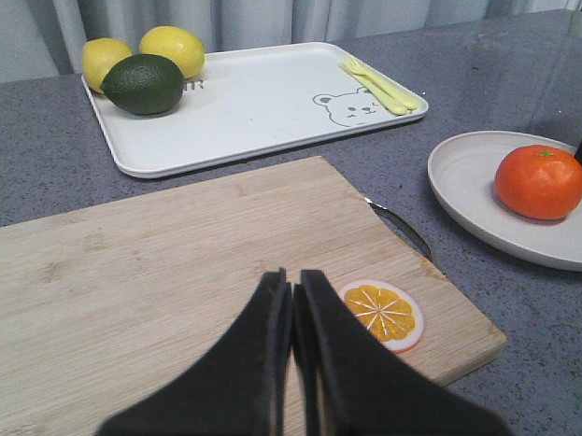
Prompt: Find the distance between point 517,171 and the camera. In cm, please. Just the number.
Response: 40.2

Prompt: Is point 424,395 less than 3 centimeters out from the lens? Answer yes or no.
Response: no

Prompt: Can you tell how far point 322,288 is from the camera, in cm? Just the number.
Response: 11.2

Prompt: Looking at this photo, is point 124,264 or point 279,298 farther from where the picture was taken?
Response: point 124,264

